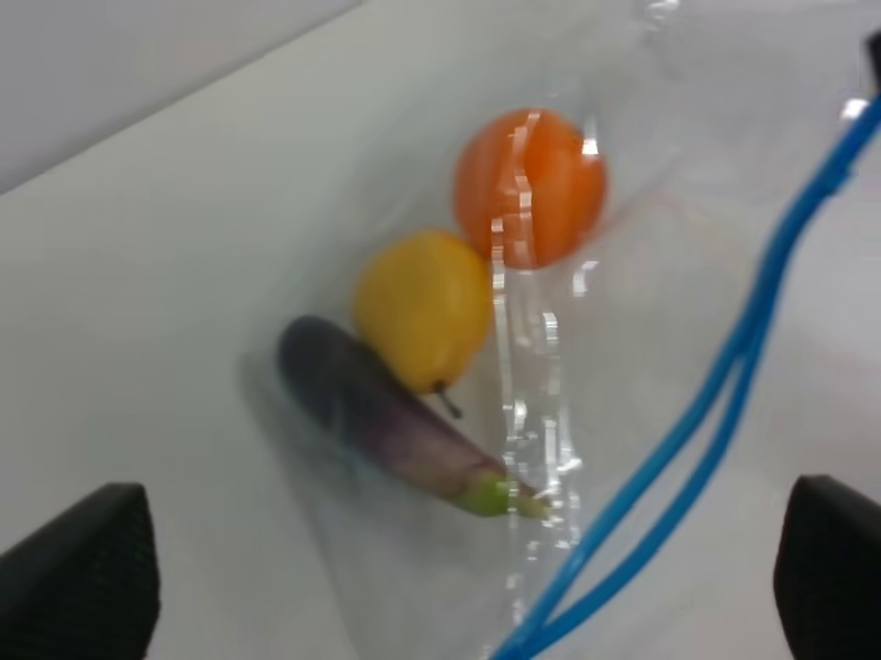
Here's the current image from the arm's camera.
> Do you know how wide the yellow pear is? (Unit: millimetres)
Approximately 74 mm
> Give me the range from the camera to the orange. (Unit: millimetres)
Approximately 443 mm
